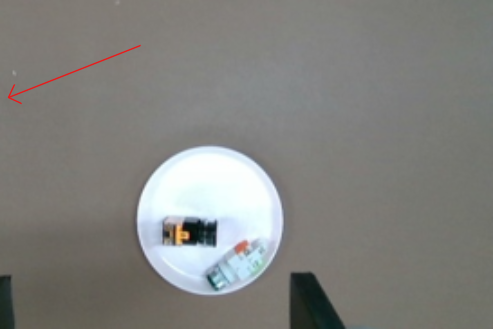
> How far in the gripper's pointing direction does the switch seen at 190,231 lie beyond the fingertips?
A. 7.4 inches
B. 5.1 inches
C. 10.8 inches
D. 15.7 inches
D
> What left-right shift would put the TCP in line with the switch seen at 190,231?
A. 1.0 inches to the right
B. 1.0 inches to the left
A
